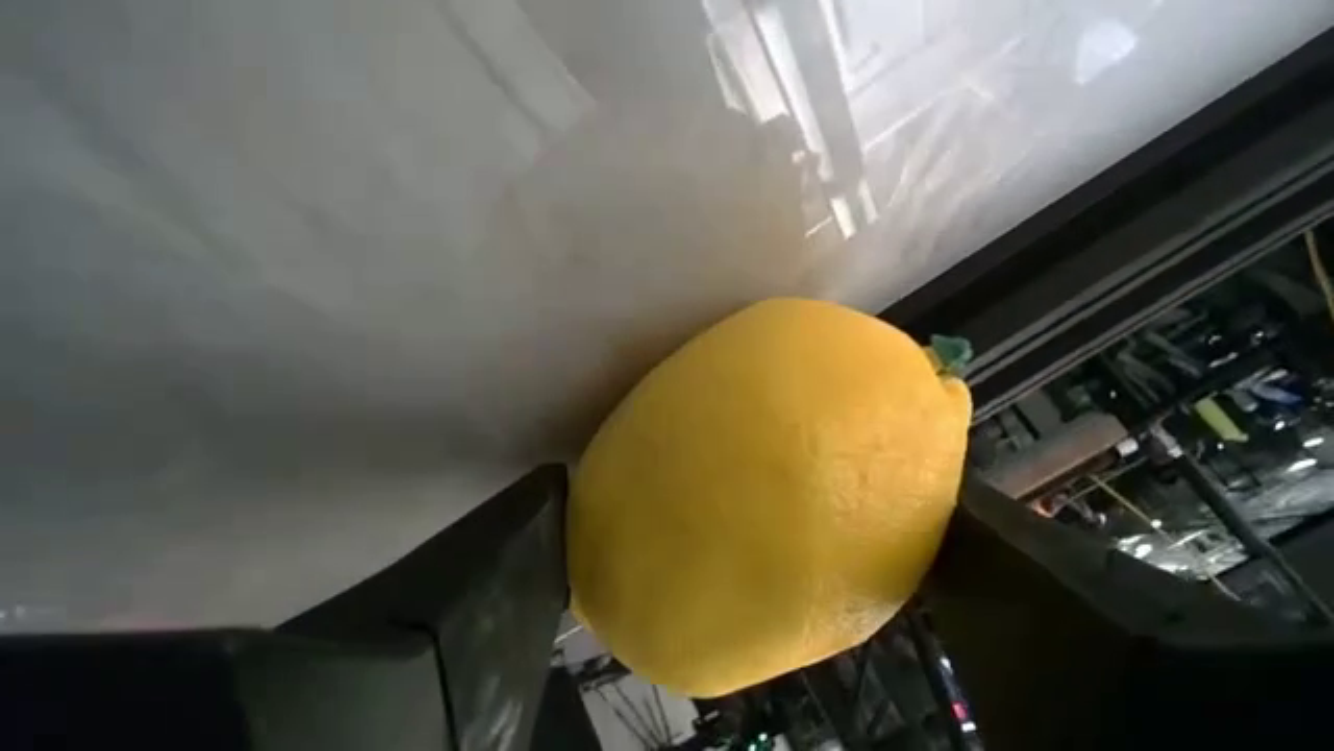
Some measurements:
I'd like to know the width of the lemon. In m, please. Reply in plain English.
From the image, the width of the lemon is estimated at 0.050 m.
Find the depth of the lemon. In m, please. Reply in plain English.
From the viewpoint of this photo, the lemon is 0.085 m away.
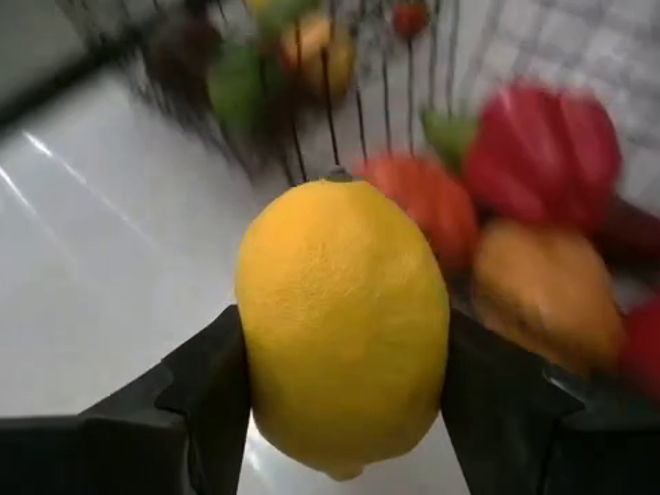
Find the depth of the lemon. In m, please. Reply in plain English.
From the viewpoint of this photo, the lemon is 0.081 m away.
